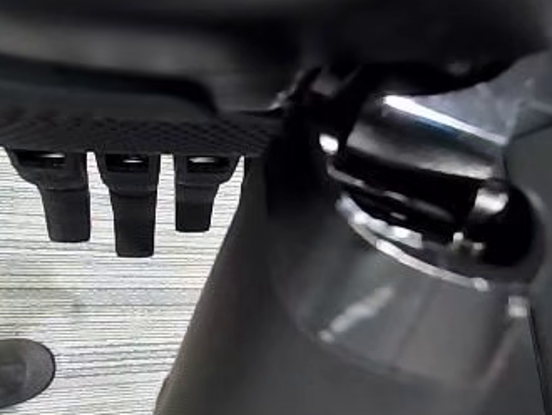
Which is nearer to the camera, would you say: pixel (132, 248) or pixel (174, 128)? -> pixel (174, 128)
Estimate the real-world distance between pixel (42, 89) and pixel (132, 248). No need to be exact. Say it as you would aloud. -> one hundred twenty-five millimetres
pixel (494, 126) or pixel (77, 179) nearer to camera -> pixel (494, 126)
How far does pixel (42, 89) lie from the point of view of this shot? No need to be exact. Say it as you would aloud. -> fifty-eight millimetres
